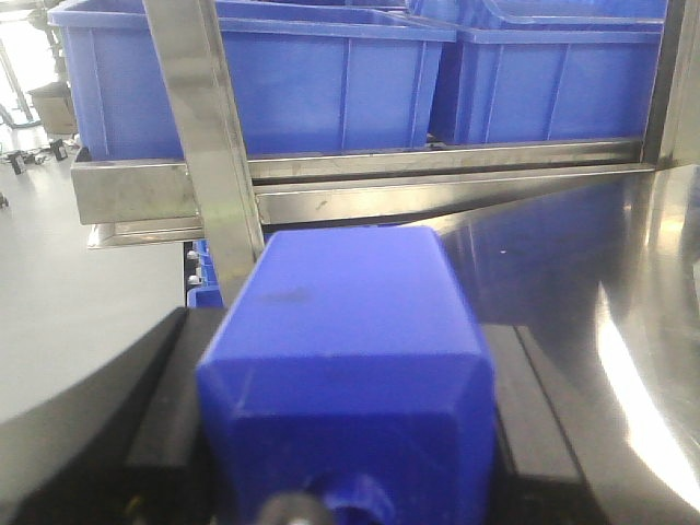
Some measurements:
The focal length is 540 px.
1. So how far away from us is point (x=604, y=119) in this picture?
Looking through the camera, point (x=604, y=119) is about 77.7 cm away.
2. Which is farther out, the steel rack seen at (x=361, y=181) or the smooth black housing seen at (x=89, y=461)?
Comparing how far the steel rack seen at (x=361, y=181) and the smooth black housing seen at (x=89, y=461) are from the camera, the farther is the steel rack.
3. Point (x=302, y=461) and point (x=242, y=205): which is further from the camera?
In terms of distance to the camera, between point (x=302, y=461) and point (x=242, y=205) the larger belongs to point (x=242, y=205).
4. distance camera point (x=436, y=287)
Point (x=436, y=287) is at a depth of 9.4 cm.
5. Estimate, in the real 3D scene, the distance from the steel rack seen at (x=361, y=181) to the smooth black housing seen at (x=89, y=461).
Measured in 3D, the distance from the steel rack seen at (x=361, y=181) to the smooth black housing seen at (x=89, y=461) is 62.4 cm.
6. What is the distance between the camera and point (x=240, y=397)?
Seen from the camera, point (x=240, y=397) lies at a depth of 7.3 cm.
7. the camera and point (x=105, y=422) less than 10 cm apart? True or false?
True
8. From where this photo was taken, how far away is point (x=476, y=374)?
In this image, the depth of point (x=476, y=374) is roughly 7.2 cm.
